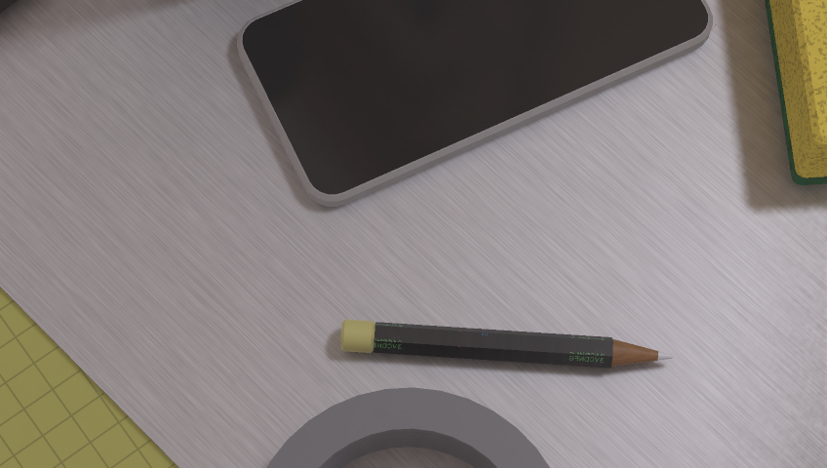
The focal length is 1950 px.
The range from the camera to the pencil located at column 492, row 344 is 25 in.
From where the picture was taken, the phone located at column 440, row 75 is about 27 in away.
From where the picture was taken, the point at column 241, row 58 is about 27 in away.
